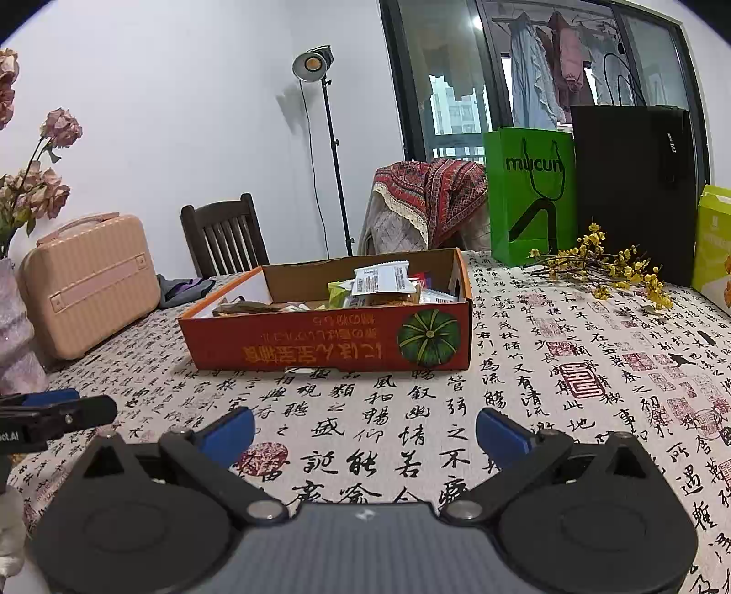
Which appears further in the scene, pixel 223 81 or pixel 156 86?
pixel 223 81

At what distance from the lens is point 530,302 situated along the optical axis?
44.1 cm

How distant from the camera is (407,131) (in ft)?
5.870

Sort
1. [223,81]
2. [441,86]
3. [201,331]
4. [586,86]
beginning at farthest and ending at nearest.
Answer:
[586,86] > [441,86] > [223,81] > [201,331]

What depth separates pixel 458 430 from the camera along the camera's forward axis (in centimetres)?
24.2

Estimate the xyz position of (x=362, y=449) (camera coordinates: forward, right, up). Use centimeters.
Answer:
(23.9, -0.3, -8.7)

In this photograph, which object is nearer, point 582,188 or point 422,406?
point 422,406

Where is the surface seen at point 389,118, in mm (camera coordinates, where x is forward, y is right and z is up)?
(1713, 131, 1242)

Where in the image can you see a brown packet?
[240,308]

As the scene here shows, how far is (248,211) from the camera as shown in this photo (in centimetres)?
126.8

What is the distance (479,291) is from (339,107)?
166.4cm

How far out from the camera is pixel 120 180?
2.250 feet

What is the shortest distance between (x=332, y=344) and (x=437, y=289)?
0.244m

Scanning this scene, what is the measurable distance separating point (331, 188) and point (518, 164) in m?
1.450

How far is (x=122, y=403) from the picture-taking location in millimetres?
332

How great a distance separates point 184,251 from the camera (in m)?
0.967

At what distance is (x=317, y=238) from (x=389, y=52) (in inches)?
51.09

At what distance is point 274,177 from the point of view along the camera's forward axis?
5.037ft
